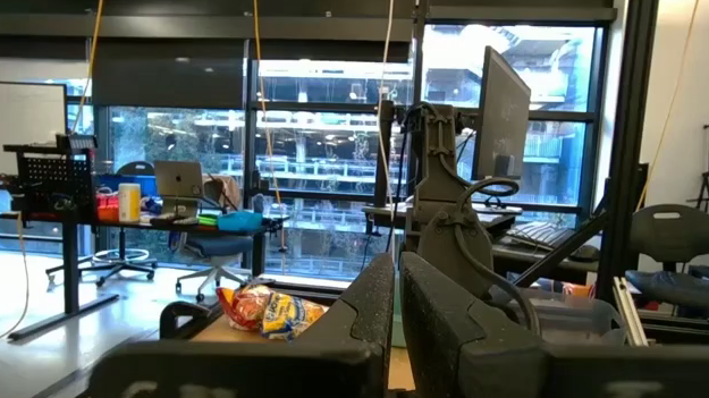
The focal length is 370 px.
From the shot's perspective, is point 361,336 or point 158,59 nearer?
point 361,336

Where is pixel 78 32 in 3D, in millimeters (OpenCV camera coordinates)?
(-2499, -1513, 3345)

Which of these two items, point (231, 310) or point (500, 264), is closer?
point (231, 310)

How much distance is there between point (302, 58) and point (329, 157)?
918 mm

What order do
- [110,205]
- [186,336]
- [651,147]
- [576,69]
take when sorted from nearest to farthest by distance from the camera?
[186,336] → [110,205] → [651,147] → [576,69]

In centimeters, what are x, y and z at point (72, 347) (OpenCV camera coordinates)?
(-166.2, 87.4, 215.6)

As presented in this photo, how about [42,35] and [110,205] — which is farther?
[42,35]

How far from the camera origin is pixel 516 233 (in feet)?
3.902

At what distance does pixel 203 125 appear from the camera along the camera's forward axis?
11.304 ft

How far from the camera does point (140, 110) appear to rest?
3.465m

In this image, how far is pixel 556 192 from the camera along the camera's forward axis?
3.318m

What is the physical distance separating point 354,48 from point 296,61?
21.12 inches

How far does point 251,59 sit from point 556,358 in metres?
3.683

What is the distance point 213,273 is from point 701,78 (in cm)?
432.8

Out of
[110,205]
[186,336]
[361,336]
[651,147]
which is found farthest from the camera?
[651,147]

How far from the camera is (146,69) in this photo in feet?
11.209

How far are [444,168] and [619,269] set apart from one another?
48.9 cm

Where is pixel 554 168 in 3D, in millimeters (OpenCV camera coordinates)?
(1817, -279, 3304)

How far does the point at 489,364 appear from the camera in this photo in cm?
4.8

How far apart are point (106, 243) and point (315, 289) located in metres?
3.551

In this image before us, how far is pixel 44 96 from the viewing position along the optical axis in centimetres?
295.9

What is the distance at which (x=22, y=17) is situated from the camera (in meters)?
3.374

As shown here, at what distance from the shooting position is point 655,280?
1.758m
